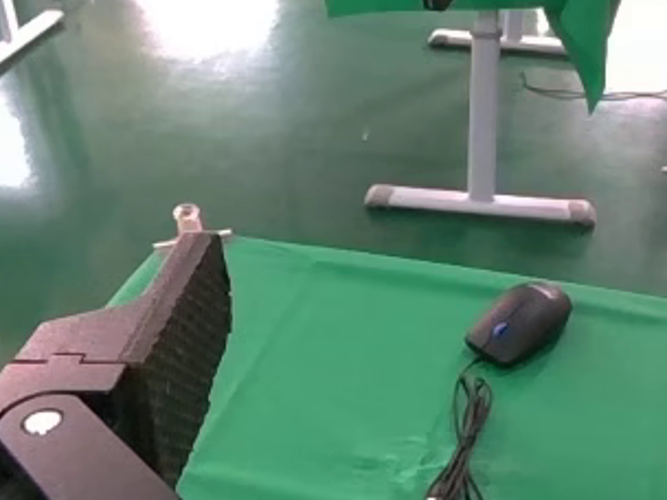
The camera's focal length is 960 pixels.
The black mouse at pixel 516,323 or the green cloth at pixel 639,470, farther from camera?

Farther: the black mouse

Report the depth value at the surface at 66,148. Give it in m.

Approximately 2.86 metres.

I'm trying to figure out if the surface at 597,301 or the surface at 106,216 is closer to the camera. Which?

Should be the surface at 597,301.

